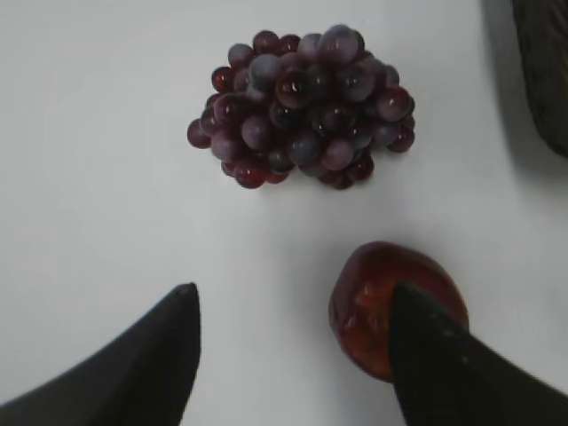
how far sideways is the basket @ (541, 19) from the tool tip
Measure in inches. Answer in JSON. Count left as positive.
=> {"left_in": -5.0}
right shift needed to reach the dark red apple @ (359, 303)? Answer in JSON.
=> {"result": true}
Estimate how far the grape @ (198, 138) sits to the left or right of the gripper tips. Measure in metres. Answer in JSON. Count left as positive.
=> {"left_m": 0.056}
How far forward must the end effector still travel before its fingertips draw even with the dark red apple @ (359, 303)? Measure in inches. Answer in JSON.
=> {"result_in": 3.5}
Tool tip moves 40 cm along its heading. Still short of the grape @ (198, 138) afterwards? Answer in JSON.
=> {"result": false}
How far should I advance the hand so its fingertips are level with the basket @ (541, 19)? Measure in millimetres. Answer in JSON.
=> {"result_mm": 144}
